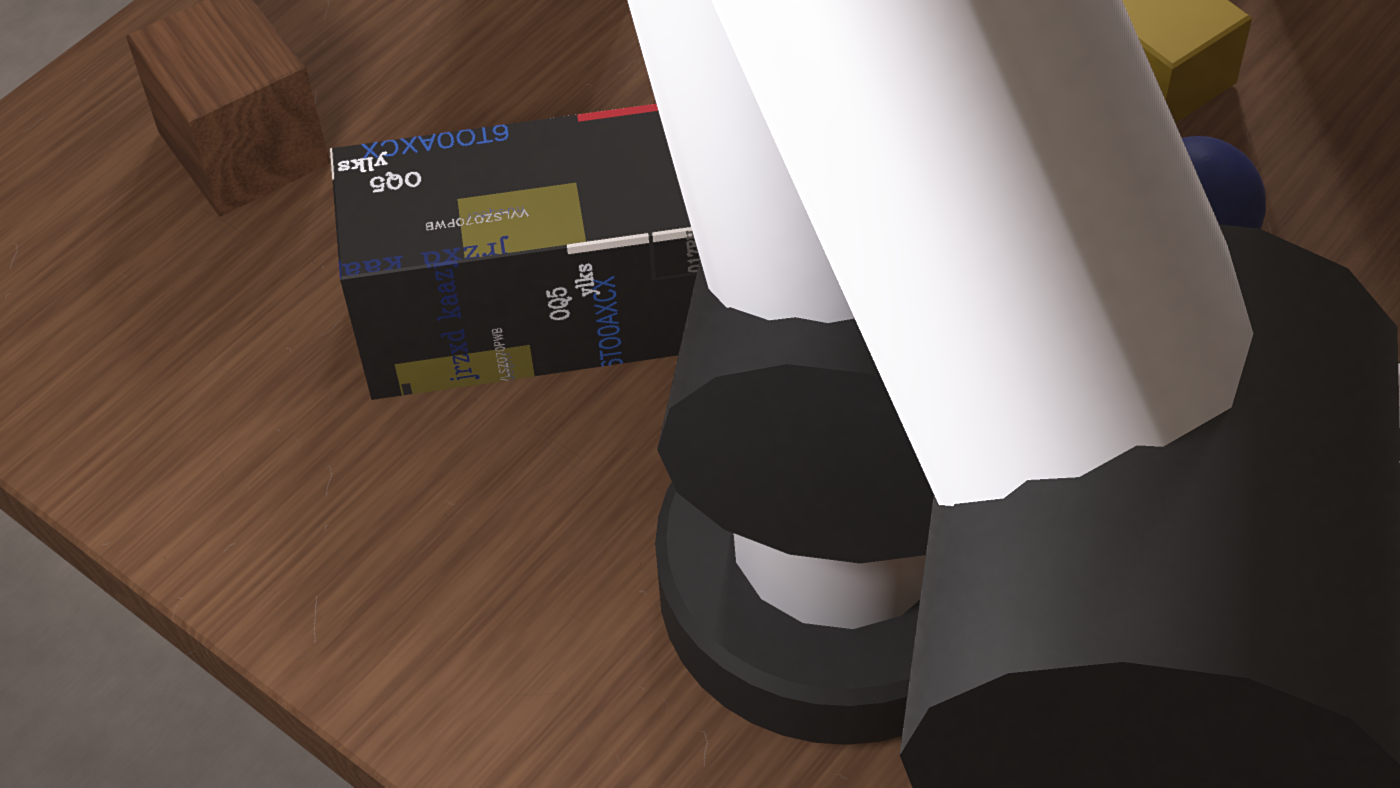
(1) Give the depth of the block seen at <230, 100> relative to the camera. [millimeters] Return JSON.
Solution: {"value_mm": 819}
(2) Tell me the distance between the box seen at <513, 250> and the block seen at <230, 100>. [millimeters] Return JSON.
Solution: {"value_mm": 149}
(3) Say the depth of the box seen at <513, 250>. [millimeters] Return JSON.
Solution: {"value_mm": 748}
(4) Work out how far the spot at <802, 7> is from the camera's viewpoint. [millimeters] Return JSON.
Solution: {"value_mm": 399}
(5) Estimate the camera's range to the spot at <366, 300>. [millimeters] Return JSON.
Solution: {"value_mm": 755}
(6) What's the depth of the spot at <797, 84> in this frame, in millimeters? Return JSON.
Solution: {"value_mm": 408}
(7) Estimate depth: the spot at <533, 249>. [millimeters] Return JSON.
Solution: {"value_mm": 749}
